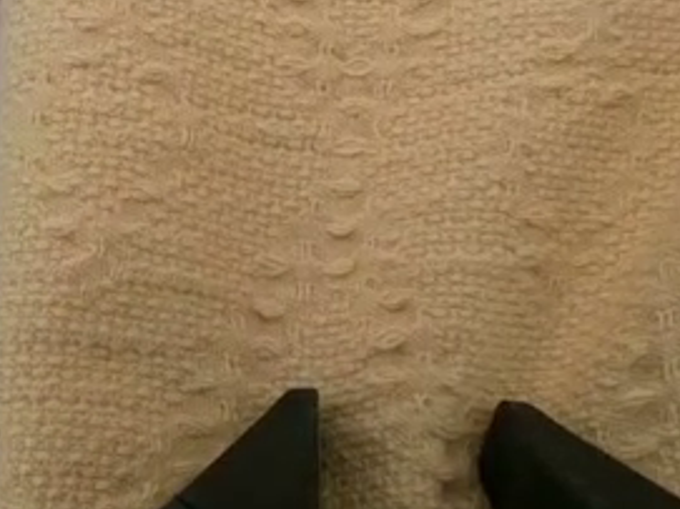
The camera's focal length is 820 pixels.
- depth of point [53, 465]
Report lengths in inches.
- The depth is 4.1 inches.
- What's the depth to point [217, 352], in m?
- Maybe 0.111 meters.
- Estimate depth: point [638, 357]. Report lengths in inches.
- The camera is 4.3 inches from point [638, 357].
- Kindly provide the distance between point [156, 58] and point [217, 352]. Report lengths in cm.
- 4.3 centimeters or so.
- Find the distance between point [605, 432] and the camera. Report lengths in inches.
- It's 4.2 inches away.
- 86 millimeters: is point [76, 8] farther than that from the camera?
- yep
